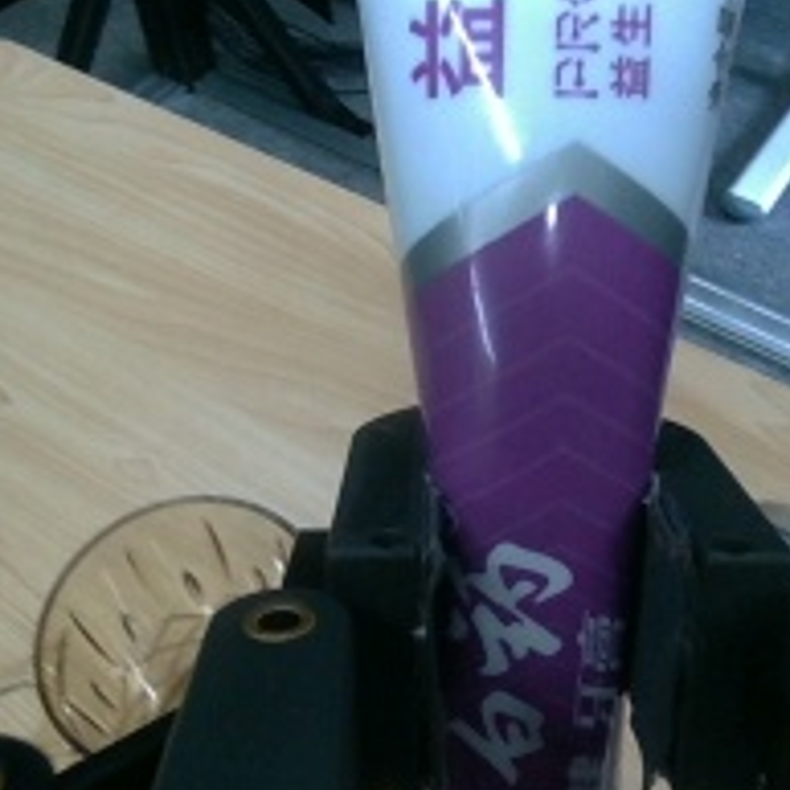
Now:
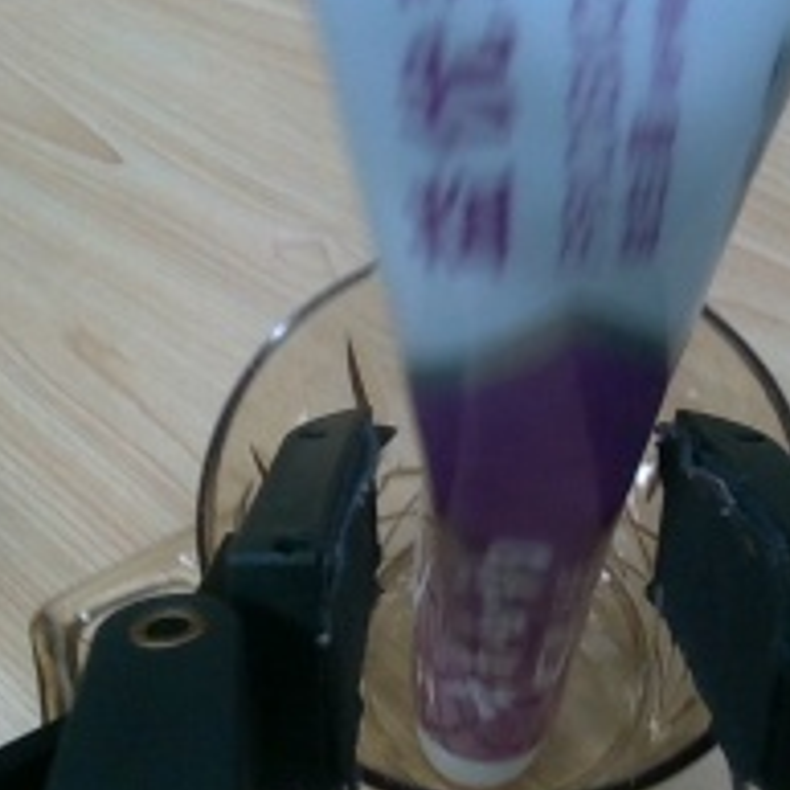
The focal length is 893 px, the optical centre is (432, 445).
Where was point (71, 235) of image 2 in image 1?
out of view
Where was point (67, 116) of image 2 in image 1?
out of view
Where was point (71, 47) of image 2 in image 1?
out of view
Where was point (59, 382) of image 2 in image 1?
out of view
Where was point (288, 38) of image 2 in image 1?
[133, 310]
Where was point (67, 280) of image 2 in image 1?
out of view
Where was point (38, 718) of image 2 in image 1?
out of view
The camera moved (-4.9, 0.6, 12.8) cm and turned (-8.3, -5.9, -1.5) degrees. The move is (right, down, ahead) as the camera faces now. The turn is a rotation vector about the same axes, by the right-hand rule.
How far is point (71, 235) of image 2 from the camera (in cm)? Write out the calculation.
Match in image 1: out of view, so can't triangulate
Estimated depth ≈ 26.7 cm
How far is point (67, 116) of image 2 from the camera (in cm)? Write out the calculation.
Match in image 1: out of view, so can't triangulate
Estimated depth ≈ 28.9 cm
